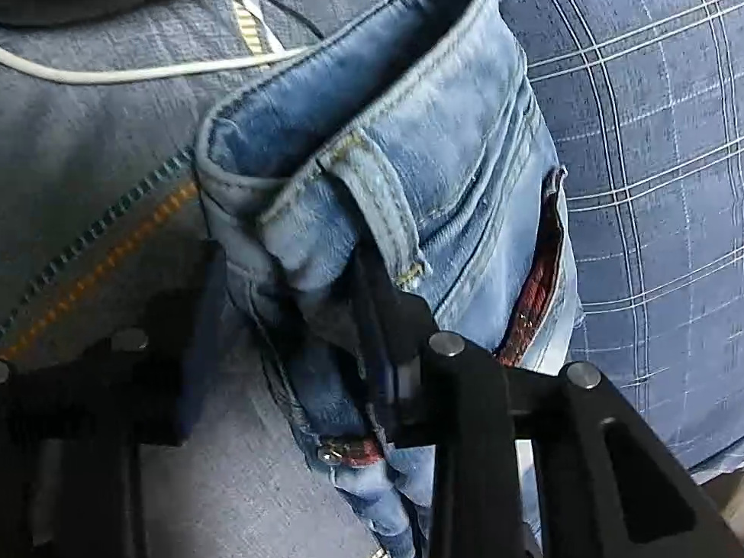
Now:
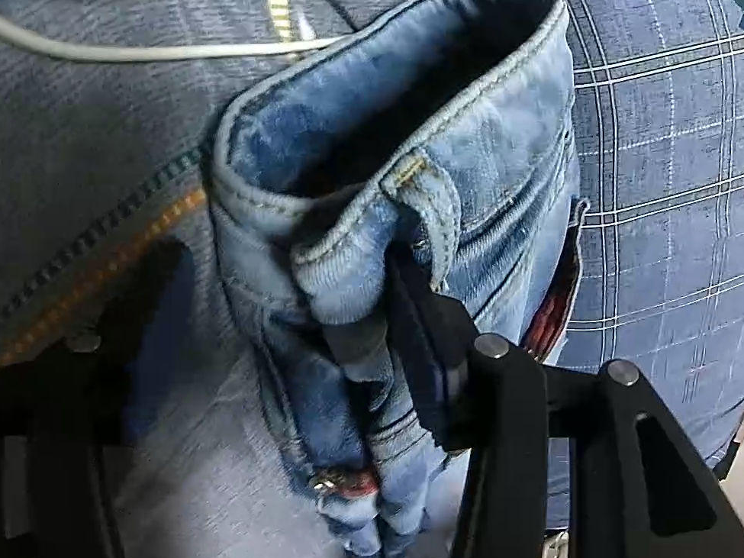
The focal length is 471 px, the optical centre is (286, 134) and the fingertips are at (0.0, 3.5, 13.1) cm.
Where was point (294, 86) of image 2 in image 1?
[265, 91]
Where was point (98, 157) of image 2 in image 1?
[100, 160]
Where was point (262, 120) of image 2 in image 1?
[238, 122]
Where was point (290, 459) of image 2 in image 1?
[298, 431]
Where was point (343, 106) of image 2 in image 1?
[312, 105]
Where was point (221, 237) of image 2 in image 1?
[211, 220]
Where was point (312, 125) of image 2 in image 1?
[285, 124]
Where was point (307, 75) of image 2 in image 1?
[275, 81]
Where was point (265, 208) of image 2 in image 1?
[238, 190]
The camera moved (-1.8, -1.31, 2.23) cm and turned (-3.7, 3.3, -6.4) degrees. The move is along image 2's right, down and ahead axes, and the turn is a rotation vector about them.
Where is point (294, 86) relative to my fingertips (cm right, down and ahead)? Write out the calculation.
Match in image 1: (265, 91)
Lens distortion: small
Corrected for the turn = (265, 91) rotated by (3.7, -3.3, 6.4) degrees = (244, 56)
Disparity in x = 244 - 294 = -50 px
Pixels from centre = 244 - 286 = -42 px
Depth = (focal length * move right - pixels from centre * move ahead) / disparity = (471 * (-1.8) - (-42) * 2.23) / (-50) = (-847.8 - (-93.66)) / (-50) = -754.14 / (-50) = 15.1 cm
Right of the camera = (x - centre x) * depth / focal length = (294 - 286) * 15.1 / 471 = 0.3 cm
Down from the camera = (y - centre y) * depth / focal length = (86 - 134) * 15.1 / 471 = -1.5 cm
Offset = (right, down, depth) - fingertips = (0.3, -1.5, 15.1) - (0.0, 3.5, 13.1) = (0.3, -5.0, 2.0) cm
Between the fingers? no
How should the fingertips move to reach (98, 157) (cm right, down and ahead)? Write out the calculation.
Match in image 1: (100, 160)
Lens distortion: small
Corrected for the turn = (100, 160) rotated by (3.7, -3.3, 6.4) degrees = (68, 107)
Disparity in y = 107 - 157 = -50 px
Pixels from centre = 107 - 134 = -27 px
Depth = (focal length * move down - pixels from centre * move ahead) / disparity = (471 * (-1.31) - (-27) * 2.23) / (-50) = (-617.01 - (-60.21)) / (-50) = -556.8 / (-50) = 11.1 cm
Right of the camera: about -4.7 cm
Down from the camera: about 0.6 cm
Offset = (right, down, depth) - fingertips = (-4.7, 0.6, 11.1) - (0.0, 3.5, 13.1) = (-4.7, -2.9, -2.0) cm
Between the fingers? no
